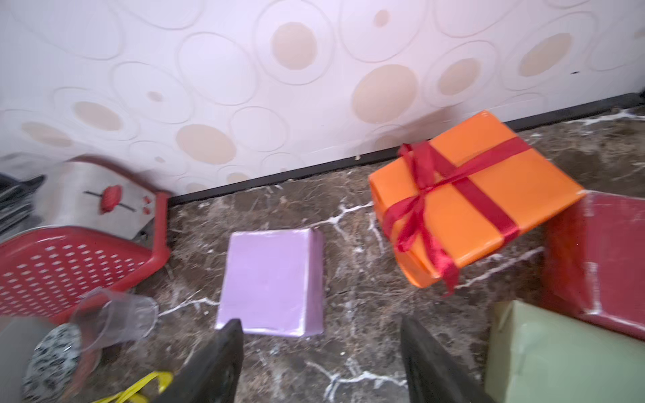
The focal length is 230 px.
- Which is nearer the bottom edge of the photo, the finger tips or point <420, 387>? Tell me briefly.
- Point <420, 387> is nearer the bottom of the photo than the finger tips.
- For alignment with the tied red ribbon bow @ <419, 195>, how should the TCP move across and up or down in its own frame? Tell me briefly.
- Go 113 millimetres right and 26 millimetres down.
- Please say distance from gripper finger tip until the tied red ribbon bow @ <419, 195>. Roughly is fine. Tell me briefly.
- About 211 millimetres.
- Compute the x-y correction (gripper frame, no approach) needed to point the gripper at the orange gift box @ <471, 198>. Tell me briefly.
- You'd move 166 millimetres right and 24 millimetres down.
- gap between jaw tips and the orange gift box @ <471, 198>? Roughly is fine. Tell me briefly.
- roughly 235 millimetres
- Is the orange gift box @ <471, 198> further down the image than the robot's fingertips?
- No.
